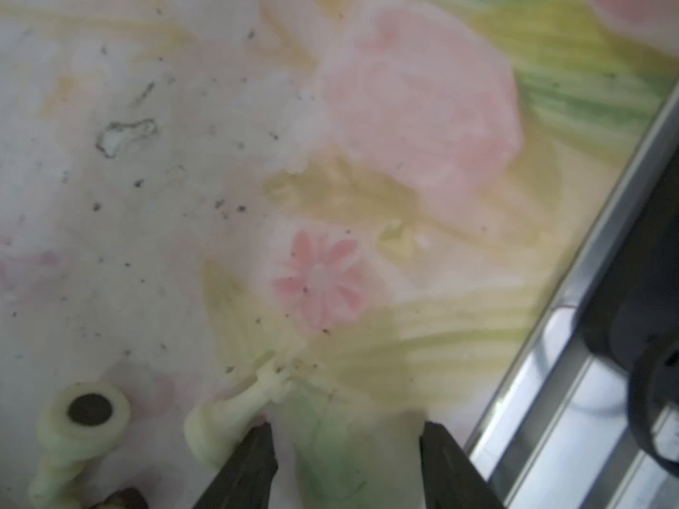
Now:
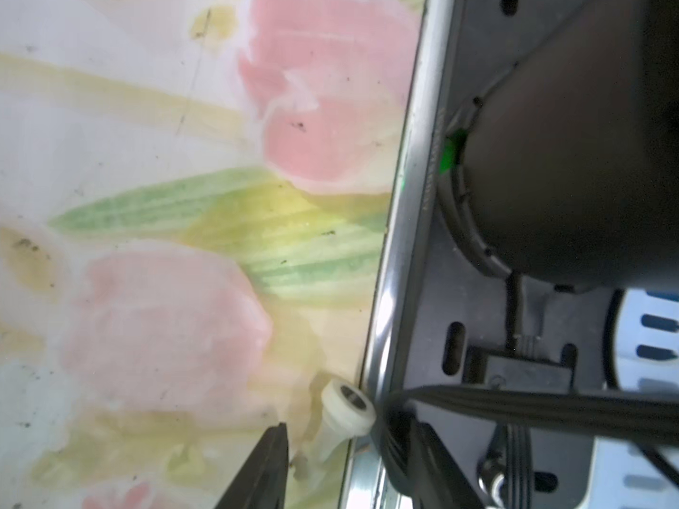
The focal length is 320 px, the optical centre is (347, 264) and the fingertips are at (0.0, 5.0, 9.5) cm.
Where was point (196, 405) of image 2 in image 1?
[426, 189]
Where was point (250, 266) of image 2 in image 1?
[523, 76]
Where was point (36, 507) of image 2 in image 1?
[257, 217]
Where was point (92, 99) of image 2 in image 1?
out of view
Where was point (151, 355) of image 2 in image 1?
[403, 121]
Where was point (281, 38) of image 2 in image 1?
out of view
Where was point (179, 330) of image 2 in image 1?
[436, 109]
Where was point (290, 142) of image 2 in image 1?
out of view
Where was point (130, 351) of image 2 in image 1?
[386, 109]
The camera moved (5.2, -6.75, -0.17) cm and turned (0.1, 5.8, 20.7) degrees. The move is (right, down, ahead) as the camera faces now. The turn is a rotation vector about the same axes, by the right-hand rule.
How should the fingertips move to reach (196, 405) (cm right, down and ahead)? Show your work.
Same point in image 1: (426, 189)
Lens distortion: small
With the camera's turn undone = (426, 189) rotated by (-0.1, -5.8, -20.7) degrees = (362, 174)
Disparity in y = 174 - 405 = -231 px
Pixels from centre = 174 - 264 = -90 px
Depth = (focal length · move down - pixels from centre · move ahead) / disparity = (320 · (-6.75) - (-90) · (-0.17)) / (-231) = (-2160 - 15.3) / (-231) = -2175.3 / (-231) = 9.4 cm
Right of the camera ≈ -4.5 cm
Down from the camera ≈ 3.9 cm
Offset = (right, down, depth) - fingertips = (-4.5, 3.9, 9.4) - (0.0, 5.0, 9.5) = (-4.5, -1.1, -0.1) cm
Between the fingers? maybe
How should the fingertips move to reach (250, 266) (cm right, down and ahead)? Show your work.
Same point in image 1: (523, 76)
Lens distortion: small
With the camera's turn undone = (523, 76) rotated by (-0.1, -5.8, -20.7) degrees = (410, 41)
Disparity in y = 41 - 266 = -225 px
Pixels from centre = 41 - 264 = -223 px
Depth = (focal length · move down - pixels from centre · move ahead) / disparity = (320 · (-6.75) - (-223) · (-0.17)) / (-225) = (-2160 - 37.91) / (-225) = -2197.91 / (-225) = 9.8 cm
Right of the camera = (x - centre x) · depth / focal length = (250 - 347) · 9.8 / 320 = -3.0 cm
Down from the camera = (y - centre y) · depth / focal length = (266 - 264) · 9.8 / 320 = 0.1 cm
Offset = (right, down, depth) - fingertips = (-3.0, 0.1, 9.8) - (0.0, 5.0, 9.5) = (-3.0, -4.9, 0.3) cm
Between the fingers? no
